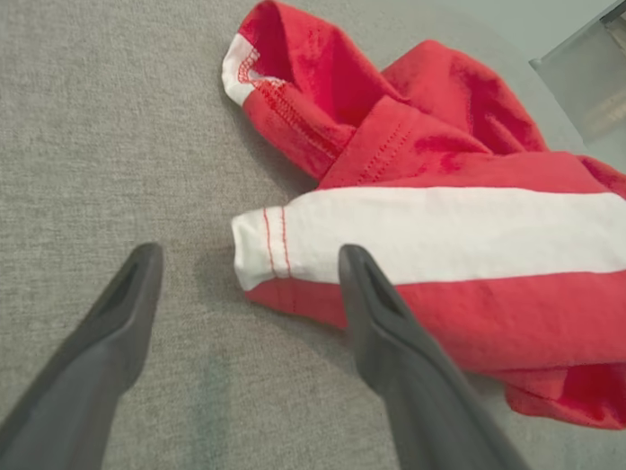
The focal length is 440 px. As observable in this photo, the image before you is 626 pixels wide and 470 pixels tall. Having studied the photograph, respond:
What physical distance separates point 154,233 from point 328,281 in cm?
6.6

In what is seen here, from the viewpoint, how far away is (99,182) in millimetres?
149

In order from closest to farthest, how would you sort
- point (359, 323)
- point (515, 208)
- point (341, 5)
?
point (359, 323), point (515, 208), point (341, 5)

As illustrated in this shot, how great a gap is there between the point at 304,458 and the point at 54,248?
112mm

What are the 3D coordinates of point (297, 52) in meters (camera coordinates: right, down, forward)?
(-0.007, -0.082, 0.196)

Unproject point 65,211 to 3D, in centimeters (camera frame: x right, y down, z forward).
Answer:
(-8.3, -0.8, 13.7)

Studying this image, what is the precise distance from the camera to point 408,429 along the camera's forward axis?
0.07 meters

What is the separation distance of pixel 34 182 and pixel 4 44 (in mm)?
58

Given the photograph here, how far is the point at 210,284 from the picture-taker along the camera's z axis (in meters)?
0.16

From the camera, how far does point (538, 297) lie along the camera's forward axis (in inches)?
5.98

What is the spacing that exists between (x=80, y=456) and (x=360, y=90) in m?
0.18

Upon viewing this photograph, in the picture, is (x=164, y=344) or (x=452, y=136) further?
(x=452, y=136)

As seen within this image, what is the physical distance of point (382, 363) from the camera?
86mm

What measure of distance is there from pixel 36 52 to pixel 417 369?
0.17 metres

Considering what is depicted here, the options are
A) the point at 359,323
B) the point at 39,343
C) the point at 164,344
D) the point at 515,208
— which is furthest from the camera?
the point at 515,208

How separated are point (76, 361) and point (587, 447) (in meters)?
0.30

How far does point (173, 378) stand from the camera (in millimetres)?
137

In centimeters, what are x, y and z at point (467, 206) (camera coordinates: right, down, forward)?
(5.2, -1.0, 15.9)

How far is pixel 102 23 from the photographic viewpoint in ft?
0.59

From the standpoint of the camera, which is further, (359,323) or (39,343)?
(39,343)

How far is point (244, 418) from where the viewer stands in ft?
0.48

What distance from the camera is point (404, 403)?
0.07m

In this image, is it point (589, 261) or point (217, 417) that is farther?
point (589, 261)
